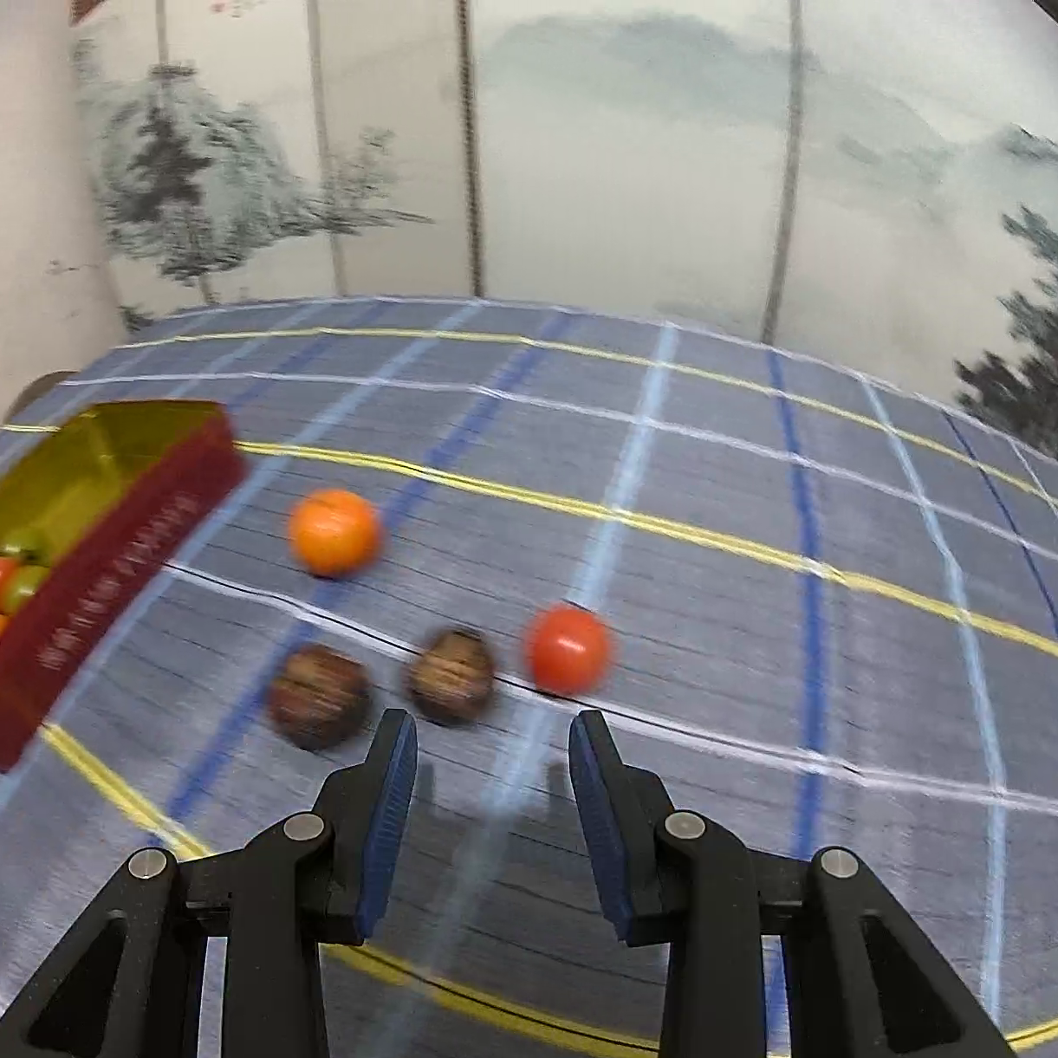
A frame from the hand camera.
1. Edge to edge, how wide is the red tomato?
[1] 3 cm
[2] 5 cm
[1]
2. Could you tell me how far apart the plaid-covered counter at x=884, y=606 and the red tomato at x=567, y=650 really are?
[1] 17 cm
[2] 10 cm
[1]
